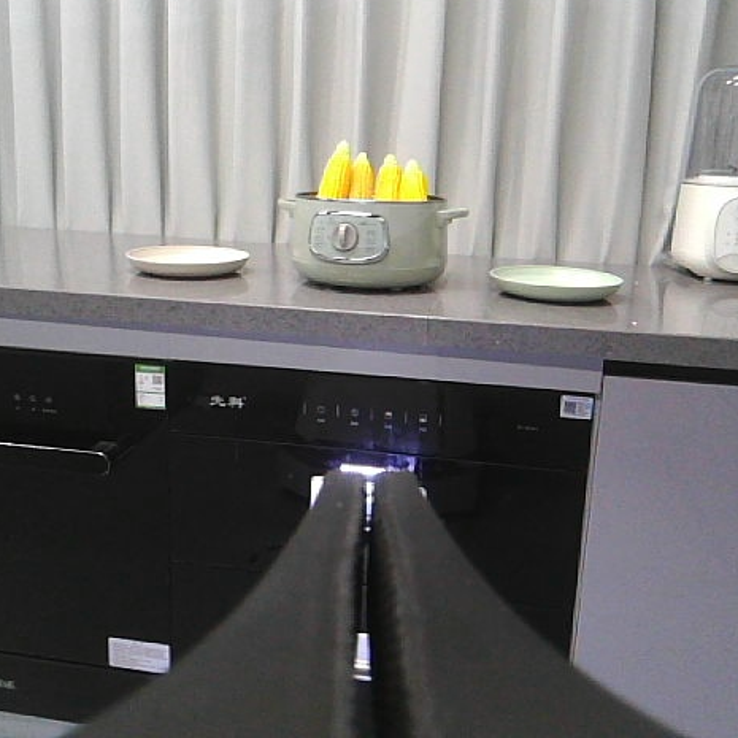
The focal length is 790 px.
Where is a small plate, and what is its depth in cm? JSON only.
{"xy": [532, 281], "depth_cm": 124.3}
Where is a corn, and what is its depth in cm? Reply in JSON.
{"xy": [362, 173], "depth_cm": 129.4}
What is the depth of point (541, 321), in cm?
102.2
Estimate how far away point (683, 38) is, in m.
1.473
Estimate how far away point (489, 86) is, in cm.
152.6
